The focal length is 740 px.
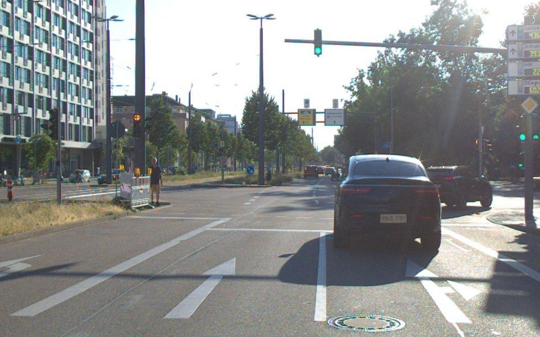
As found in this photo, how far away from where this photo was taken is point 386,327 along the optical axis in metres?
7.11

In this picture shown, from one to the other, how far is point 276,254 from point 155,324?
576 centimetres

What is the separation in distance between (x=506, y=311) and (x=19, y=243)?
393 inches

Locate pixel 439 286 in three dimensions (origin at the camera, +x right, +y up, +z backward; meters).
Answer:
(2.17, -1.44, -9.33)

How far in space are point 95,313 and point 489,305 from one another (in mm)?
4308

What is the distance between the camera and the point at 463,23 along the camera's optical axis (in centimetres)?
7204

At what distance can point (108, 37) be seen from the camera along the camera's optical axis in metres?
57.9

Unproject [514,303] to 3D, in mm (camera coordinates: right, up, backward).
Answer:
(2812, -1484, -8350)

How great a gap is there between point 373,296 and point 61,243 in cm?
784

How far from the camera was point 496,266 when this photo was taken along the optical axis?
11.3m

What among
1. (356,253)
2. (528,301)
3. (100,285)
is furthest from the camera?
(356,253)

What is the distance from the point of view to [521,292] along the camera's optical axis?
8.98 metres

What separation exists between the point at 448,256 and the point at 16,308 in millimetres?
7252

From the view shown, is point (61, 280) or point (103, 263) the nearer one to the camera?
point (61, 280)

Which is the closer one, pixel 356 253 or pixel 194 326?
pixel 194 326

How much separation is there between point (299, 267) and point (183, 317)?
3.77 m

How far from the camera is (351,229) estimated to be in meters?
13.0

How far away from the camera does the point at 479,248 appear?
13799 mm

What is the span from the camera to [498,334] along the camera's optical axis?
683 cm

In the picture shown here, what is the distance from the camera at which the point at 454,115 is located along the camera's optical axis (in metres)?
61.5

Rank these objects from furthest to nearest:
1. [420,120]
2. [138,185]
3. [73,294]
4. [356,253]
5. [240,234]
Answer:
[420,120], [138,185], [240,234], [356,253], [73,294]

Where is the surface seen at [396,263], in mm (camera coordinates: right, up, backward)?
(2003, -1440, -11606)

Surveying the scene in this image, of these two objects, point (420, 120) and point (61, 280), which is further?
point (420, 120)
